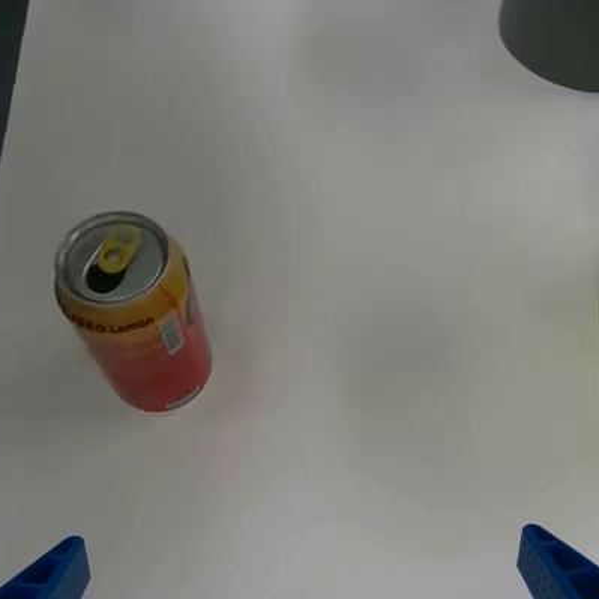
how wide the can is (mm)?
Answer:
62 millimeters
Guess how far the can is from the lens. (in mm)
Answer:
273 millimeters
